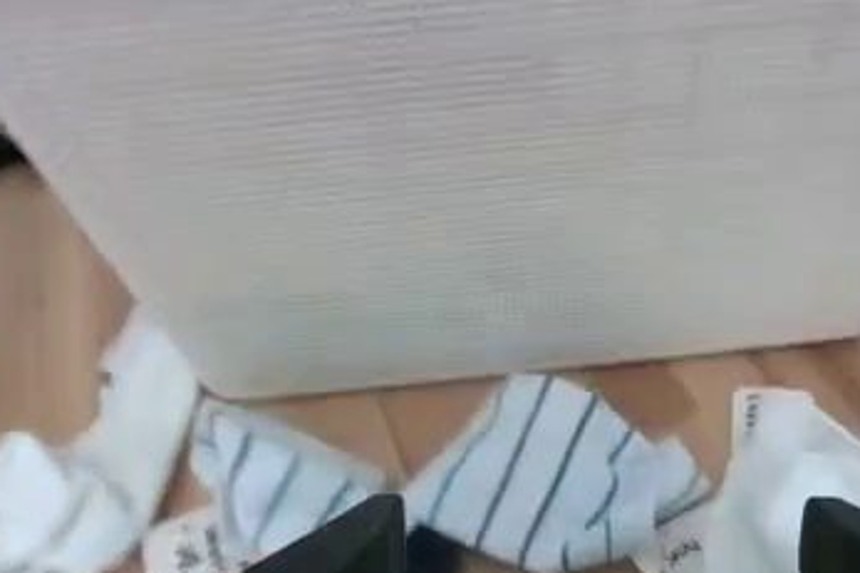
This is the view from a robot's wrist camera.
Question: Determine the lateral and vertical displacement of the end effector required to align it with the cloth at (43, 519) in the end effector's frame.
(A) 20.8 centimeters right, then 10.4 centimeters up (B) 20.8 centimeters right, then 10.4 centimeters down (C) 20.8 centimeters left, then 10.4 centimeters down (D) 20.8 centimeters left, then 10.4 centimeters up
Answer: (C)

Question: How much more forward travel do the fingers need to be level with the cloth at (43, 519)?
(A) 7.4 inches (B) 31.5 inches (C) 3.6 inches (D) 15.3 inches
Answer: (A)

